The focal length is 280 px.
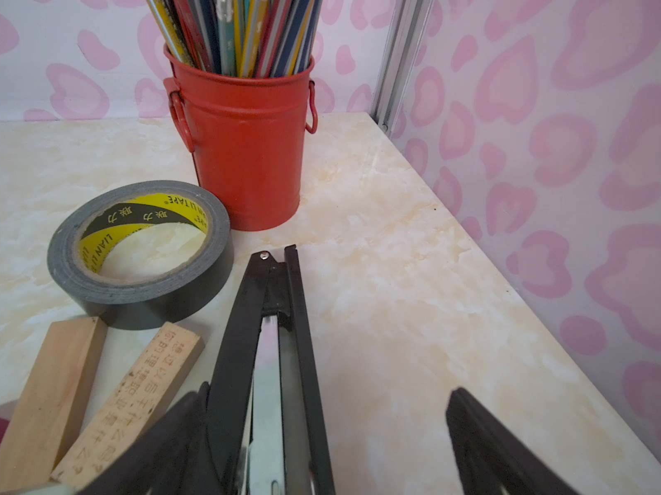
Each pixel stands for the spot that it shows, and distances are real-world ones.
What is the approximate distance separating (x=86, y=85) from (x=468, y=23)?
0.443 m

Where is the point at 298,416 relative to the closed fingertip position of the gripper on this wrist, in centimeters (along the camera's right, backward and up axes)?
(-1.4, -4.8, -3.1)

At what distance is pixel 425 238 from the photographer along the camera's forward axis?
274mm

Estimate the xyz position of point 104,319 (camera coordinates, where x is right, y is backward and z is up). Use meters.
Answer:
(-0.139, -0.166, -0.041)

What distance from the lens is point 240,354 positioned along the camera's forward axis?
0.496 ft

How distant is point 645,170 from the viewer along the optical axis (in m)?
0.214

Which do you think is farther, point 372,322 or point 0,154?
point 0,154

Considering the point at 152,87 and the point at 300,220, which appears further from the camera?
the point at 152,87

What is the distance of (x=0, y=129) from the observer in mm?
275

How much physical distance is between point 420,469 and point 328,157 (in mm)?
287

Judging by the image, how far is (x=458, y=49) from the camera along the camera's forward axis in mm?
332

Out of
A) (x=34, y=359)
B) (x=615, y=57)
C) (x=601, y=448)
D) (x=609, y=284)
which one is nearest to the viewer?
(x=34, y=359)

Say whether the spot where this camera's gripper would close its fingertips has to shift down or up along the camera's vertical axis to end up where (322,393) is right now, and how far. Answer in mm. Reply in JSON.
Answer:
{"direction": "down", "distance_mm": 33}

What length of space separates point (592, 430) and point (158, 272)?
1.021 feet

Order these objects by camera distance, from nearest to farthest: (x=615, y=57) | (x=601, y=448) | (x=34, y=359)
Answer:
(x=34, y=359) → (x=601, y=448) → (x=615, y=57)

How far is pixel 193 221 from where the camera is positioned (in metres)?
0.229

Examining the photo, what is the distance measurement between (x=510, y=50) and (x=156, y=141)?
0.380 metres

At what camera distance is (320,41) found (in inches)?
14.46

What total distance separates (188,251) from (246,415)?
133mm

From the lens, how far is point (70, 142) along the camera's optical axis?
280 mm

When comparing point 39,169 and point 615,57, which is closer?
point 615,57

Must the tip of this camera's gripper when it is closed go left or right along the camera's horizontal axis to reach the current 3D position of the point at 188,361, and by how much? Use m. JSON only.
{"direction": "left", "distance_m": 0.081}

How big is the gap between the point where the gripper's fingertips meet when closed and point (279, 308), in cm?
8.4

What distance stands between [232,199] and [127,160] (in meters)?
0.148

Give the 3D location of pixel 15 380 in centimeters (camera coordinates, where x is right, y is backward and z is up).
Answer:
(-17.7, -14.9, -7.0)

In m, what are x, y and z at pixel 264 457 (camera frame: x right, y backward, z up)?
(-0.031, -0.127, -0.091)

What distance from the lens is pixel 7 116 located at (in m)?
0.307
